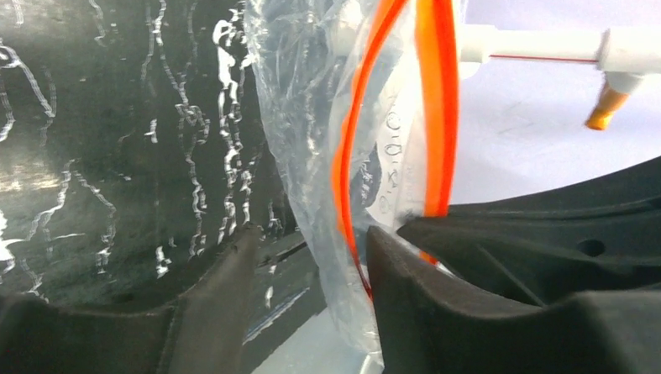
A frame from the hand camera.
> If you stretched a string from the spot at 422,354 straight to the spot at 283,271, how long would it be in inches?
15.1
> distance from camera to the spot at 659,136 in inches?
24.5
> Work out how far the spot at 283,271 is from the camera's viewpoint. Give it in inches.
17.3
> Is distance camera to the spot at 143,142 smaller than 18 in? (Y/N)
Y
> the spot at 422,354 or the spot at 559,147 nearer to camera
spot at 422,354
